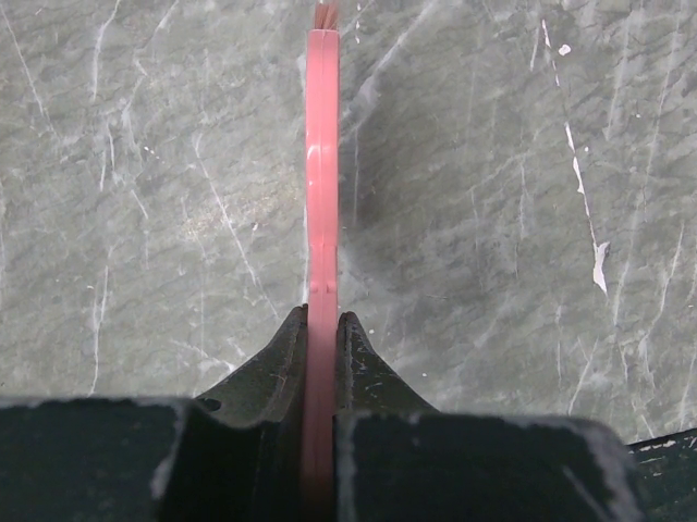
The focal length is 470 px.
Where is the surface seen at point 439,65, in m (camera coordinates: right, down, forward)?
(0.055, -0.119, 0.286)

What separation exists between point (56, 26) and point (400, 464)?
0.354 m

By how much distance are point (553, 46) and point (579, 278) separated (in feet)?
0.472

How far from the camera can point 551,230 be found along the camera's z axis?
0.961ft

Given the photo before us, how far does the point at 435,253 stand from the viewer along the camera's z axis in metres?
0.296

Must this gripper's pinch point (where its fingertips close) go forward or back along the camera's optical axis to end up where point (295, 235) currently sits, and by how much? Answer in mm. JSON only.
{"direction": "forward", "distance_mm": 148}

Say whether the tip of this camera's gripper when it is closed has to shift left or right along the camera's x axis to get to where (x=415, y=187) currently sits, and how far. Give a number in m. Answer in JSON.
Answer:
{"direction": "right", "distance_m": 0.048}

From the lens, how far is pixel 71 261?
0.988ft

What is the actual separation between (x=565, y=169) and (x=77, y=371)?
0.339m

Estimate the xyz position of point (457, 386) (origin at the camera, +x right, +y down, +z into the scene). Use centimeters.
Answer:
(7.1, 8.1, 30.3)

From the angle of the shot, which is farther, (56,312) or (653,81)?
(56,312)

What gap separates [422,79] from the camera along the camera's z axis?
28.7cm

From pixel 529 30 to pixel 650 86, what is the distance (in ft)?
0.267

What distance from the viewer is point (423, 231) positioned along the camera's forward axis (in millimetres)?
295

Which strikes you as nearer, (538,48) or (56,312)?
(538,48)

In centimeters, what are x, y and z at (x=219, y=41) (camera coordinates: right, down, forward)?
(-7.9, -13.4, 28.7)

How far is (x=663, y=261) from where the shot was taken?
293mm

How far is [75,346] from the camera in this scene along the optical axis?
12.05 inches

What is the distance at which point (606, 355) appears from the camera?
29.9 centimetres

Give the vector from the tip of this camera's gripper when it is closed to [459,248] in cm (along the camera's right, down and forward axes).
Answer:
(7.5, -2.6, 14.6)

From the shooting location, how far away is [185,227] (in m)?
0.298

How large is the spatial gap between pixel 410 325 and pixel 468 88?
0.496 ft

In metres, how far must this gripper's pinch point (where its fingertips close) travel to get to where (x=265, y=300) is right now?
0.159

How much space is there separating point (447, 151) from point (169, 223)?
0.590 ft
